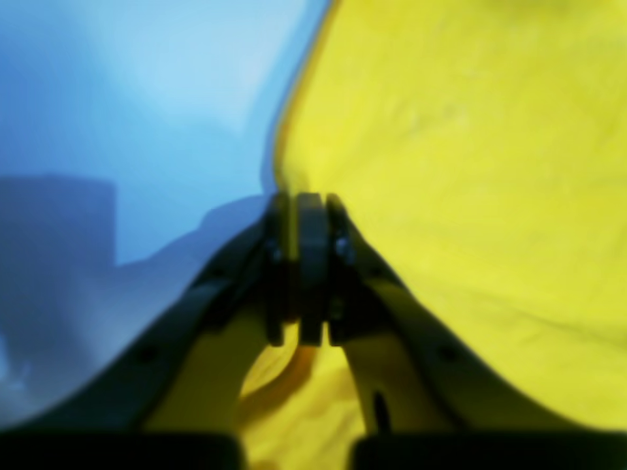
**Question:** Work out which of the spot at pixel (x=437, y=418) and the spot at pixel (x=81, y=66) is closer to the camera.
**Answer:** The spot at pixel (x=437, y=418), I think.

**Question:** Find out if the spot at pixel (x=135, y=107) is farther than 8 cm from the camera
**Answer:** Yes

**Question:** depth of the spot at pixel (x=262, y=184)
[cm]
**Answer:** Estimated at 12.8 cm.

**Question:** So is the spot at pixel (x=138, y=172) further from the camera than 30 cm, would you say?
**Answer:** No

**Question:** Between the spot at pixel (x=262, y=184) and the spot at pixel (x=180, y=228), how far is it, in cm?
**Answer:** Roughly 3.3 cm.

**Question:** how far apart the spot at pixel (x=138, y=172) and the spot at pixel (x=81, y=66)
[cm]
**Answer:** About 3.9 cm.

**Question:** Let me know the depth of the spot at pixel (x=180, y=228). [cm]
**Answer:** Its depth is about 12.5 cm.

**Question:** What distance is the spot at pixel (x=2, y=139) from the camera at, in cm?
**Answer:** Depth: 11.4 cm.

